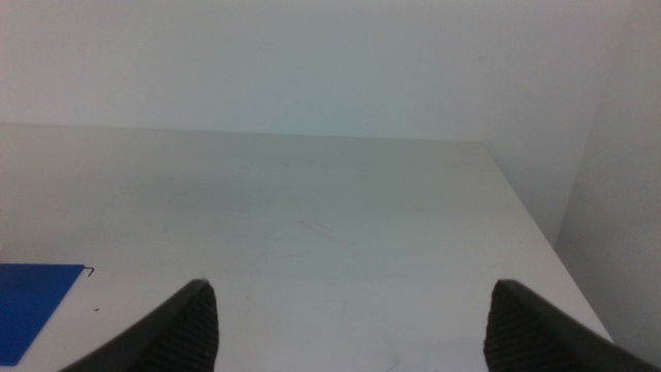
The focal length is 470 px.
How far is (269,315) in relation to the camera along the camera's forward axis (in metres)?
0.341

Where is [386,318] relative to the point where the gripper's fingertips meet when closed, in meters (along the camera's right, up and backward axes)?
(0.039, -0.063, -0.222)

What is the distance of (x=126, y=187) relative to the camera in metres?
0.514

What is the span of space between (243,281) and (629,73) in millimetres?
535

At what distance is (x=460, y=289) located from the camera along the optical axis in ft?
1.224

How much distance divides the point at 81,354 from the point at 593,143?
655mm

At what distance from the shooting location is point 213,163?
0.577m

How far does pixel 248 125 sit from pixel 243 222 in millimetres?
238

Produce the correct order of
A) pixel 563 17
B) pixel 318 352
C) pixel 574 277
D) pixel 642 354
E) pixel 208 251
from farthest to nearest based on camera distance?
1. pixel 574 277
2. pixel 563 17
3. pixel 642 354
4. pixel 208 251
5. pixel 318 352

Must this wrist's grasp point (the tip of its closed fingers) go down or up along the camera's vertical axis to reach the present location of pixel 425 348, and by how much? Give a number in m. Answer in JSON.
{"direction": "down", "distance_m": 0.076}

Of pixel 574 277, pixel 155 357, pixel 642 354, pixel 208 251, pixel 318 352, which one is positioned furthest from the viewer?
pixel 574 277

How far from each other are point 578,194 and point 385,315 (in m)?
0.471

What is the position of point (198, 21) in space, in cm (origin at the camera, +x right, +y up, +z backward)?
(-15.8, 21.1, -59.2)

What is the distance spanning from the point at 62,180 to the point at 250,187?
0.210 metres

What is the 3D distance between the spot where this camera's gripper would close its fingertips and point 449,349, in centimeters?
22.6

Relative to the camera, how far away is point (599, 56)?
0.615 meters

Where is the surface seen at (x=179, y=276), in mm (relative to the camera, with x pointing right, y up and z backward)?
(-117, -71, -378)

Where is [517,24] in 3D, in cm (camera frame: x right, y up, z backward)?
(24.8, 20.9, -59.8)

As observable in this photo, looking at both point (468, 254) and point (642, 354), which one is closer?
point (468, 254)

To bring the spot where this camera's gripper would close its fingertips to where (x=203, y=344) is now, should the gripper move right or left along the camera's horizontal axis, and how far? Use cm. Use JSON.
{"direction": "left", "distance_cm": 3.5}

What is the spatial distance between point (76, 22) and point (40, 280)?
0.370 m

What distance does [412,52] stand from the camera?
61.3 centimetres

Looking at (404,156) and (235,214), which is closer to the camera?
(235,214)

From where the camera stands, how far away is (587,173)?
2.161 feet

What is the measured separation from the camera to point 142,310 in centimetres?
34.2

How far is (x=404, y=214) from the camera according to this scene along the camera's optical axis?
1.572ft
